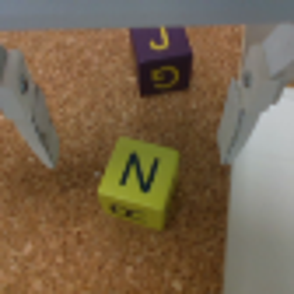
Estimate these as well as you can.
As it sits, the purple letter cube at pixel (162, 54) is 1.4in tall.
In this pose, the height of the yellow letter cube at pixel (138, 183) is 1.3in.
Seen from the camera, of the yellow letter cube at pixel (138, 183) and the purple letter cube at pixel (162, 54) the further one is the purple letter cube.
